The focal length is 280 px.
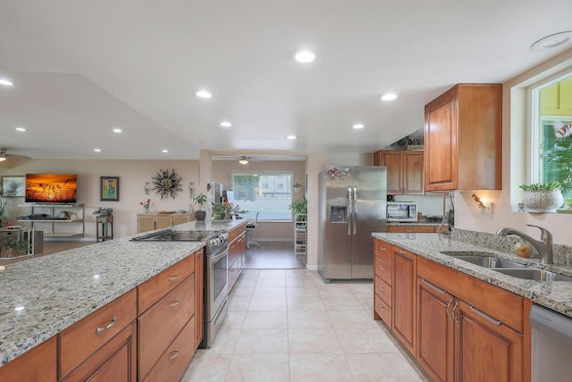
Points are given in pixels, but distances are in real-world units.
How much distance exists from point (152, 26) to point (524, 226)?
2616 mm

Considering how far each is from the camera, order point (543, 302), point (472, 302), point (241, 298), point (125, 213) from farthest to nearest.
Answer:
point (125, 213), point (241, 298), point (472, 302), point (543, 302)

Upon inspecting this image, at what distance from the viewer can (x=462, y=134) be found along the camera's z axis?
2.17 m

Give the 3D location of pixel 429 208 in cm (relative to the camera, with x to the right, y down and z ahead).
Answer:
(262, 34, 514)

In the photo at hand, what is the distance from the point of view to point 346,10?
1.36m

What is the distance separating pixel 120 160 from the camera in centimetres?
811

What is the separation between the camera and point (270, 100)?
255cm

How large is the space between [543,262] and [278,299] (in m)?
2.62

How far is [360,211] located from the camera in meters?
4.35

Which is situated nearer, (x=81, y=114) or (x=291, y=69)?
(x=291, y=69)

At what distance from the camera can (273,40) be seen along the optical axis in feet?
5.29

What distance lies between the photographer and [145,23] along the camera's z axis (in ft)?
4.75

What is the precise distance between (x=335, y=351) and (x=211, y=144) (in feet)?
11.5

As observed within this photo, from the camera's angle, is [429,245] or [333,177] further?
[333,177]

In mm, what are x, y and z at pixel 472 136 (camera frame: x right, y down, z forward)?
(1427, -415, 2170)

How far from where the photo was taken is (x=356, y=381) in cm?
189

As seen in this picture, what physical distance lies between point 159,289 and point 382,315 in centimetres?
212

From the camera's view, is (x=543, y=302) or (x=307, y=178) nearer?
(x=543, y=302)

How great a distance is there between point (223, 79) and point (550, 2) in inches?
72.7

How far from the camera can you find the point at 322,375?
1.95 m

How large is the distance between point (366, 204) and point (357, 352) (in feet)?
8.07

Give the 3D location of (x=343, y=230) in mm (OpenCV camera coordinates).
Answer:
(889, 618, 4350)

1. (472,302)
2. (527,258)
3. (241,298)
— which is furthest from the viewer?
(241,298)
